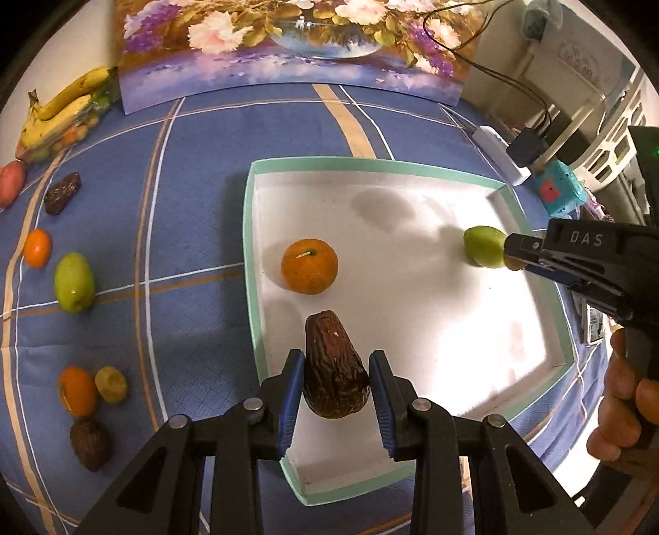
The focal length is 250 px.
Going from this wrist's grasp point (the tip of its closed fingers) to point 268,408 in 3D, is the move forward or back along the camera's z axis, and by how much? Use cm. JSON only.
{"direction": "back", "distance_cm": 5.6}

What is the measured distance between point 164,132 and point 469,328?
1.209 feet

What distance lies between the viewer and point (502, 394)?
0.171 metres

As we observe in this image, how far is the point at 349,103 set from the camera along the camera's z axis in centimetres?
27.1

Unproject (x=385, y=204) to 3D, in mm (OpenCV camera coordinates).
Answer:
(46, -75, 212)

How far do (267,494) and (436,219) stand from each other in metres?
0.261

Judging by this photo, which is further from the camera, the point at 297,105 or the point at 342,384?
the point at 297,105

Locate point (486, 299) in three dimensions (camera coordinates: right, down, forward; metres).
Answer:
(0.139, 0.009, 0.200)

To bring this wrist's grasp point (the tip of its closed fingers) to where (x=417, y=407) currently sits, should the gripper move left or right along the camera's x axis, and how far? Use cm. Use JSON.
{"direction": "right", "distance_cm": 2.8}

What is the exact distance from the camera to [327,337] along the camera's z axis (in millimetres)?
113

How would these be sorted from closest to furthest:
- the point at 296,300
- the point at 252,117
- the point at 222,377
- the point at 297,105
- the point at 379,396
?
1. the point at 379,396
2. the point at 222,377
3. the point at 296,300
4. the point at 252,117
5. the point at 297,105

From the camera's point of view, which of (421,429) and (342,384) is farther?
(342,384)

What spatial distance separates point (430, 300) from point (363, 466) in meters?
0.131

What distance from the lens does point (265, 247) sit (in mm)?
173

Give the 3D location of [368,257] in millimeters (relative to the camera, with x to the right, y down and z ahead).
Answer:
(27, -24, 188)

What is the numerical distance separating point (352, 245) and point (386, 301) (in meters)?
0.049

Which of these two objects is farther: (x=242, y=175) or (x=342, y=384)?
(x=242, y=175)

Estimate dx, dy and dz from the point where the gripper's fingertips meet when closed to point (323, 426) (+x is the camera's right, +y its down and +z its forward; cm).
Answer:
(-0.5, 5.0, 0.9)

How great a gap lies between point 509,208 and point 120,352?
15.95 inches

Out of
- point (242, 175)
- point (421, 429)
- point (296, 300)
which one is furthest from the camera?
point (242, 175)

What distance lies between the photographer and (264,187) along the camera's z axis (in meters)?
0.187

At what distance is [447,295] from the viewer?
0.628ft

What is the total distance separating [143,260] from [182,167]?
0.098m

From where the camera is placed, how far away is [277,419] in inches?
2.75

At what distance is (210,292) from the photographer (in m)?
0.156

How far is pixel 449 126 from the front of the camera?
1.044ft

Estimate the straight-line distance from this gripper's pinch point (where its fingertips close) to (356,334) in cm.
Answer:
3.8
